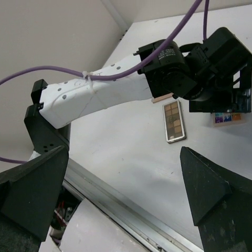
The left/right gap between the gripper fingers and the metal rail at (x=131, y=210) measures 0.007 m right.
